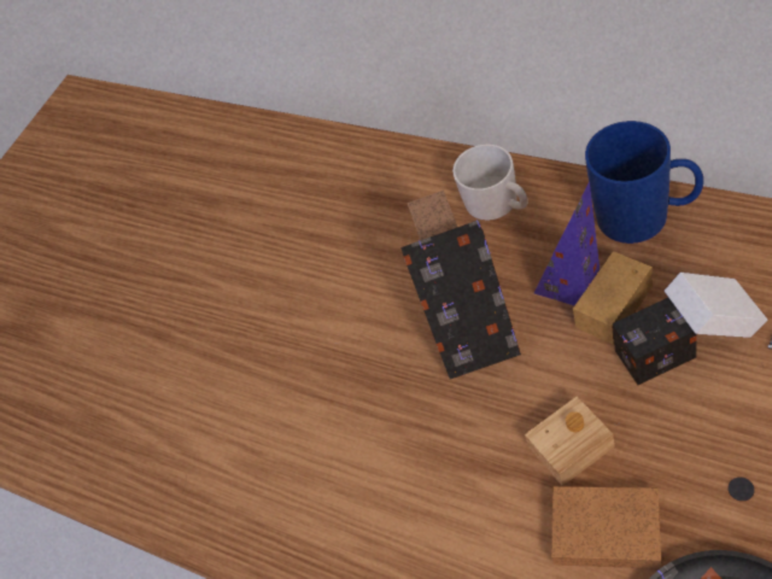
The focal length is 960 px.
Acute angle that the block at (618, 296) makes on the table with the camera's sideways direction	53°
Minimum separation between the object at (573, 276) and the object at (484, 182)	8.5 centimeters
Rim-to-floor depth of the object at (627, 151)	11.7 centimeters
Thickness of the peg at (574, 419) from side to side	1.9 centimeters
